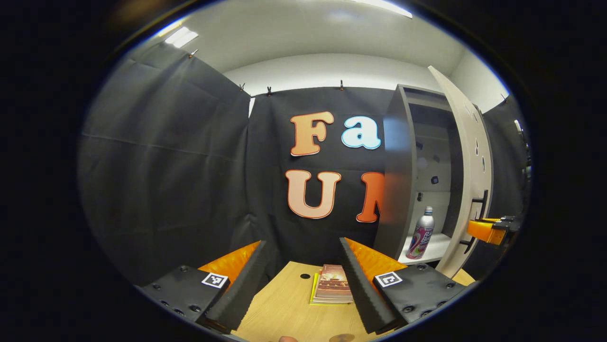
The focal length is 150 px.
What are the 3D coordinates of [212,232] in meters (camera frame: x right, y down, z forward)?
(-0.418, 0.313, 0.561)

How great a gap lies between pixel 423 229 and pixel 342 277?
0.416 meters

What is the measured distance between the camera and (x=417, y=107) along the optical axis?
34.9 centimetres

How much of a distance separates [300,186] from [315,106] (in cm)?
57.0

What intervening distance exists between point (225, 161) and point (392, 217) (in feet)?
2.583

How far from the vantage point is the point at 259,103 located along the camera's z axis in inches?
35.78

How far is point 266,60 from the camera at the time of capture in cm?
116.8

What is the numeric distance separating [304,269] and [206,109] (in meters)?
1.063

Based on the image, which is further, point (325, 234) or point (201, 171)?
point (325, 234)

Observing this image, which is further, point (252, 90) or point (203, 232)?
point (252, 90)

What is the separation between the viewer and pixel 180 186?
0.445m

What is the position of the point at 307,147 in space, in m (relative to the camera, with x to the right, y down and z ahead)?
(0.025, -0.166, 0.847)

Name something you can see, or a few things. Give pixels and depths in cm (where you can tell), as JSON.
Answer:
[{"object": "handle", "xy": [480, 204]}, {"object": "silver bottle", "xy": [421, 235], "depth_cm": 28.0}, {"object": "wooden table", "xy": [284, 308]}, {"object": "grey cabinet", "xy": [399, 190], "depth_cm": 41.7}, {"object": "brownish round disc", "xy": [342, 337]}]

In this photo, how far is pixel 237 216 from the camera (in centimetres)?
73.8

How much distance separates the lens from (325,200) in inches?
31.02

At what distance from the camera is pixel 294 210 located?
838 millimetres

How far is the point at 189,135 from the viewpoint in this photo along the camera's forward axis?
0.488 meters

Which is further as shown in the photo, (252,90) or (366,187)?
(252,90)
